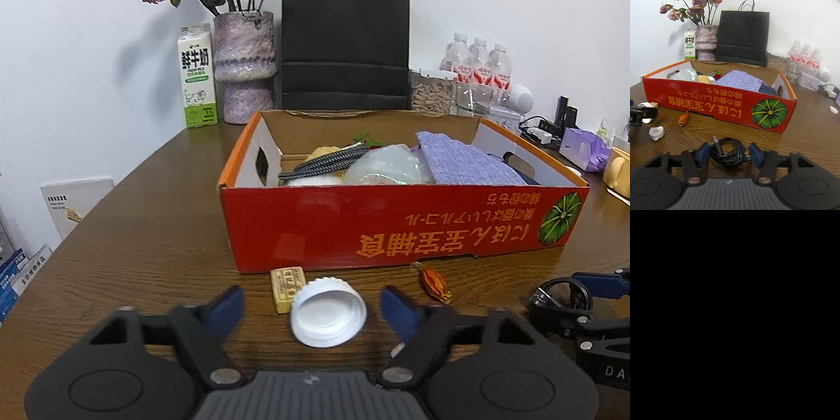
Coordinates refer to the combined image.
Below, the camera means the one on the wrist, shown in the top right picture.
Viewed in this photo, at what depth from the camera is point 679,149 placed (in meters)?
0.153

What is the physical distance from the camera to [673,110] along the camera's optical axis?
23.5cm

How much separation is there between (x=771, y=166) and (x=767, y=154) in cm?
2.4

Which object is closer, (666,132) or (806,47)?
(666,132)

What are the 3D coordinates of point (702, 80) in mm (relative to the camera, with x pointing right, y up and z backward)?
(-75, 58, -269)

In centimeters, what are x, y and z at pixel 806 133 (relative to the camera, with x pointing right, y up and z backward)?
(15.0, -5.6, -21.3)

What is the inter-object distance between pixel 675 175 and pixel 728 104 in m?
0.135

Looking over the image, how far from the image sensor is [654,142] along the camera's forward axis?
15.6 centimetres

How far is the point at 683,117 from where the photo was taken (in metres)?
0.202

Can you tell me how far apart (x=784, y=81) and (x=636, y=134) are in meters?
0.342

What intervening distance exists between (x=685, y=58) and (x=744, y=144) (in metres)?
0.675

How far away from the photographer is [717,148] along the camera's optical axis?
0.132 meters

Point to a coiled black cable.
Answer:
(729,152)

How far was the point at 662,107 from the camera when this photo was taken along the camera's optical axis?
0.243 metres

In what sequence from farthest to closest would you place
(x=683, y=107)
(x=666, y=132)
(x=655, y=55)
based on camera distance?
(x=655, y=55) > (x=683, y=107) > (x=666, y=132)

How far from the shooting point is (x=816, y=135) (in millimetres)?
210

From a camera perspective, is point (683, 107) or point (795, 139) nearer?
point (795, 139)

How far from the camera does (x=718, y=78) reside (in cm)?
35.8
